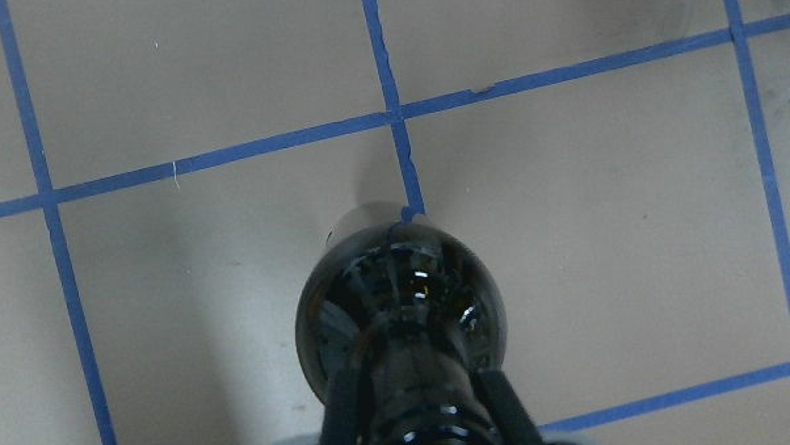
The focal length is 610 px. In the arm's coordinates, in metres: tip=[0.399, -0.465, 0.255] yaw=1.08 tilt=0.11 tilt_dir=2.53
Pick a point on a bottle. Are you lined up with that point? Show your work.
Bottle: pixel (403, 315)
Going straight down, the gripper lands at: (418, 406)
Error right in the image ≈ -0.003 m
Error up in the image ≈ 0.020 m
Image right, in the arm's axes = (cos(yaw), sin(yaw)) = (cos(1.08), sin(1.08)) = (0.471, 0.882)
Image up, in the arm's axes = (-sin(yaw), cos(yaw)) = (-0.882, 0.471)
Move = error right × image right + error up × image up = -0.003 × (0.471, 0.882) + 0.020 × (-0.882, 0.471) = (-0.019, 0.007) m
Target = tip + move = (0.399, -0.465) + (-0.019, 0.007) = (0.380, -0.458) m
Distance to move = √((-0.019)² + 0.007²) = 0.02025 m
Lined up (within 0.02 m)? 0.02025 ≥ 0.02, so no
